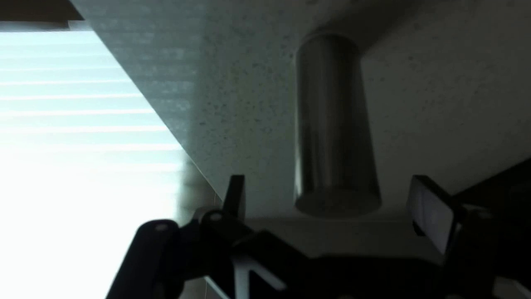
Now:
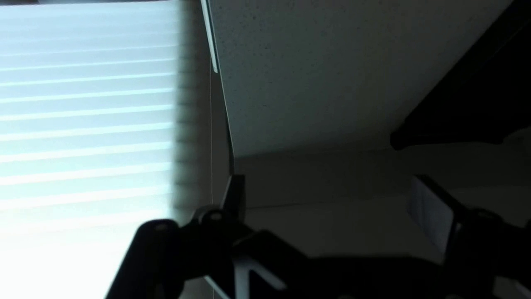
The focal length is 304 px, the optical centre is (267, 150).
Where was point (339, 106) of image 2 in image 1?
hidden
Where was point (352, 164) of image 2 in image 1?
[367, 237]
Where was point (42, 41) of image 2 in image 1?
[67, 70]
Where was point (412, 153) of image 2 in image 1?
hidden
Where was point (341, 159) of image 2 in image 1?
[354, 230]
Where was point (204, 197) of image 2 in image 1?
hidden
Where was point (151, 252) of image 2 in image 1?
on the gripper
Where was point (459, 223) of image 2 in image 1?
on the gripper
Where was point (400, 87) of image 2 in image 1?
hidden
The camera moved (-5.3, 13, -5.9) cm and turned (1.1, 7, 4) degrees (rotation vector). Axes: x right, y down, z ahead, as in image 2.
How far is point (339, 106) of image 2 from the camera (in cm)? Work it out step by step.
Match in image 1: hidden, so can't triangulate
Depth ≈ 47.2 cm
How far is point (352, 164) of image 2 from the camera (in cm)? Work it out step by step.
Match in image 1: (367, 237)
Lens distortion: small
With the camera's turn undone = (367, 237) rotated by (-1.1, -7, -4) degrees = (333, 235)
Shift in y = 235 − 164 = 71 px
Pixels from centre = 235 − 150 = 85 px
Depth = (focal length × move down − pixels from centre × move ahead) / shift = (304 × 13 − 85 × (-5.9)) / 71 = (3952 − (-501.5)) / 71 = 4453.5 / 71 = 62.7 cm
